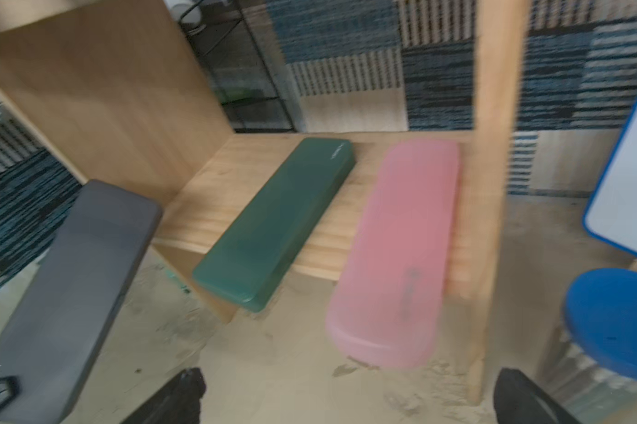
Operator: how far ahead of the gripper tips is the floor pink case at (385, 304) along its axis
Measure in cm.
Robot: 10.0 cm
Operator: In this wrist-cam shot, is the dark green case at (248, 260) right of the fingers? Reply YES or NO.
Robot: NO
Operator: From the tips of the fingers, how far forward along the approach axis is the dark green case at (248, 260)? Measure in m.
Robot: 0.161 m
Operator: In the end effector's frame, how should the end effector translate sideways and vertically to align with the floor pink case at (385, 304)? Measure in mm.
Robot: Right by 24 mm / down by 58 mm
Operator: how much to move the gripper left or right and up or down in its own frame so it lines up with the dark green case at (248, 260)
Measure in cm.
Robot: Left by 8.9 cm / down by 6.7 cm
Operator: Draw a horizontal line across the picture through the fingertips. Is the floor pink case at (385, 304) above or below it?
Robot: Above
